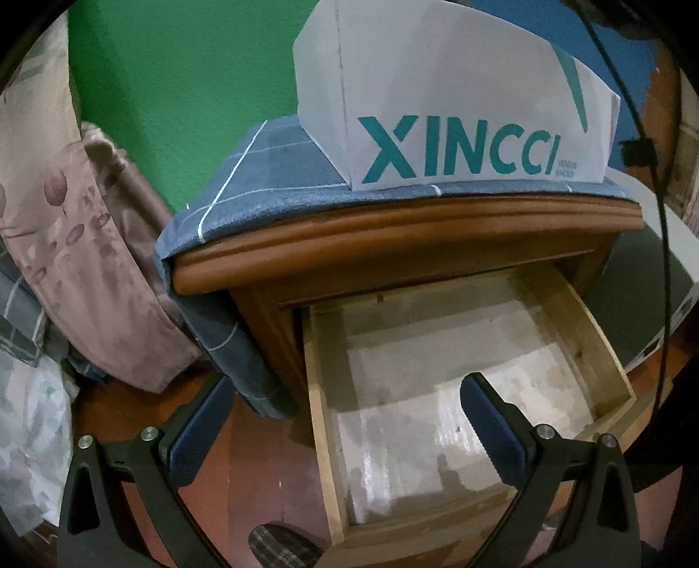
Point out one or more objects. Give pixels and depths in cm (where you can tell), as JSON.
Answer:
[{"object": "pinkish flowered curtain", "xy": [66, 210]}, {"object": "reddish wood floor", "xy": [258, 472], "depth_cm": 44.4}, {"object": "brown wooden nightstand", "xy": [393, 236], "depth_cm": 13.5}, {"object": "whitish sheet", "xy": [437, 393], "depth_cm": 28.2}, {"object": "pulled-out drawer", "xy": [581, 319]}, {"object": "blue-grey checked cloth", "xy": [262, 175], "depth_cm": 17.1}]

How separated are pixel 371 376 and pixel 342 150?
247mm

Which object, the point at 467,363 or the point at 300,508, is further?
the point at 300,508

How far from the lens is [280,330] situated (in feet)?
0.747

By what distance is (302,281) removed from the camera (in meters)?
0.185

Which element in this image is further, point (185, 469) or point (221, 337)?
point (221, 337)

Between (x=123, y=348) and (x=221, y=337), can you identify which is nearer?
(x=221, y=337)

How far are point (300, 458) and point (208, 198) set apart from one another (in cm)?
50.1

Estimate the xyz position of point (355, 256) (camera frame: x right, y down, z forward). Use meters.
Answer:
(0.004, -0.021, 0.138)

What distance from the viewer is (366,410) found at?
277mm

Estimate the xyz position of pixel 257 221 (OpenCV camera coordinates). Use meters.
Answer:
(-0.045, -0.038, 0.125)

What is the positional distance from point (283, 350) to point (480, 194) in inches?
8.31

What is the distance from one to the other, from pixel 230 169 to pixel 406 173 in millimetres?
152

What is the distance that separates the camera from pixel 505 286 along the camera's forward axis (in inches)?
14.96

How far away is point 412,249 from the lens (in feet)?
0.464

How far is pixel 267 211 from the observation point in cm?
12.4

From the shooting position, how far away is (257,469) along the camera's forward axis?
448mm

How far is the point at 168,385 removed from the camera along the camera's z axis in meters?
0.575
